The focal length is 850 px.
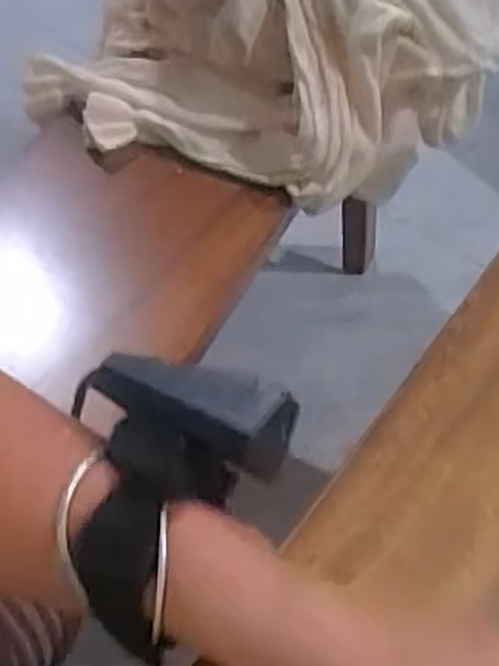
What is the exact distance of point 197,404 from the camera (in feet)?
0.900

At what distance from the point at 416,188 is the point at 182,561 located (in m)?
1.312

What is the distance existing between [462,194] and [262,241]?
28.80 inches

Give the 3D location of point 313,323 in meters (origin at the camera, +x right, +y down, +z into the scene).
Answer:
(0.100, -0.012, 1.391)

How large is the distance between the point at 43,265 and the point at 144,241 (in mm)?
117

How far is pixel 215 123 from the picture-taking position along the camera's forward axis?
91.3 centimetres

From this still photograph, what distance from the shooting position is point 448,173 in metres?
1.489

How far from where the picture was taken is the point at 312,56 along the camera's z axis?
860mm

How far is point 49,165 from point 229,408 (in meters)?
0.724

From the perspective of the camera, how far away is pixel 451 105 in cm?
103.3

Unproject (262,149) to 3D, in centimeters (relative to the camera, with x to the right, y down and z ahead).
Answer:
(1.0, -18.2, 88.2)

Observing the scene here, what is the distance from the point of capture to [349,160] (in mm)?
874

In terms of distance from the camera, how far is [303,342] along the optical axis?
1.391m

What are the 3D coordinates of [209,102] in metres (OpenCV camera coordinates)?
(-0.046, -0.248, 0.951)

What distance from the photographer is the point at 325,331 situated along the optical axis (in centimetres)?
138.2

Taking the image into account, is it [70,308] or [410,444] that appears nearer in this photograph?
[410,444]

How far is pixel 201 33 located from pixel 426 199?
69.3cm

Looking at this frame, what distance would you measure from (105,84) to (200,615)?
0.778m

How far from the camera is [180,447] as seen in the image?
268 millimetres

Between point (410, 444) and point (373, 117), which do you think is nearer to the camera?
point (410, 444)
